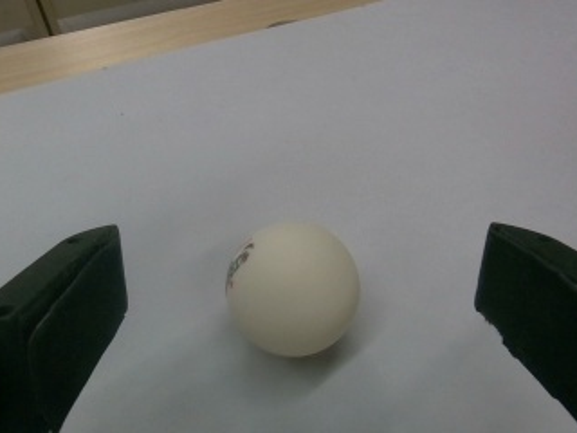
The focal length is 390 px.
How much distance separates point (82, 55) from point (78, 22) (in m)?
1.164

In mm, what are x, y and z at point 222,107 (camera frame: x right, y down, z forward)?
(-35, -58, 206)

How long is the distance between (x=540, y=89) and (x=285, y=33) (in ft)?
0.529

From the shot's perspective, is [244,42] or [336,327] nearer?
[336,327]

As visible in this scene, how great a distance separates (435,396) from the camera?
0.404 feet

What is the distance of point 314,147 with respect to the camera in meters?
0.192

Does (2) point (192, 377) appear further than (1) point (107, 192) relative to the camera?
No

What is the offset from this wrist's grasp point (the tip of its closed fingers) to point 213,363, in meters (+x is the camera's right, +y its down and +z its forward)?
(-0.025, 0.039, 0.008)

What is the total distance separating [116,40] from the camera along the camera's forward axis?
286 millimetres

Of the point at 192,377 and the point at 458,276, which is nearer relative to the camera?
the point at 192,377

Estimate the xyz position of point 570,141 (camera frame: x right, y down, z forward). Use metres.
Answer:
(0.147, -0.039, 0.213)

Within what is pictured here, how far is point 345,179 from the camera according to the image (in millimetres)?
180

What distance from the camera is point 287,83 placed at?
22.5 centimetres

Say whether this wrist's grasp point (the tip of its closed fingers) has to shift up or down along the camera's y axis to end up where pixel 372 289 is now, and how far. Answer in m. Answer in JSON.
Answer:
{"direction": "down", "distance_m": 0.019}

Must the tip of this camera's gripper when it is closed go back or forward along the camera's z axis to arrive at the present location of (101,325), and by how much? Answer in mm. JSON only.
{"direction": "back", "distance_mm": 38}

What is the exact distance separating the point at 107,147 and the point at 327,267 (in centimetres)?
12.9

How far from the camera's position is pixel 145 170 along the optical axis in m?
0.172

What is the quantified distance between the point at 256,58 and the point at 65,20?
1.250 m

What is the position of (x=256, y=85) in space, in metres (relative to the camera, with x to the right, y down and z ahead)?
(-0.018, -0.074, 0.222)

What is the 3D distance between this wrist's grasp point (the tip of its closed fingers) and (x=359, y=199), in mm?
67

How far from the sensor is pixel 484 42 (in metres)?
0.278

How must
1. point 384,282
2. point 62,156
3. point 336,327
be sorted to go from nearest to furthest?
1. point 336,327
2. point 384,282
3. point 62,156

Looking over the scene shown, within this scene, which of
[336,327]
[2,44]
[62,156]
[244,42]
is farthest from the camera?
[2,44]

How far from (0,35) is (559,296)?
4.796 feet

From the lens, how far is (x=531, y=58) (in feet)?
0.880

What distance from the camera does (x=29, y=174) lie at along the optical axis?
16.5cm

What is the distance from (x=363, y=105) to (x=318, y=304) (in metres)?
0.145
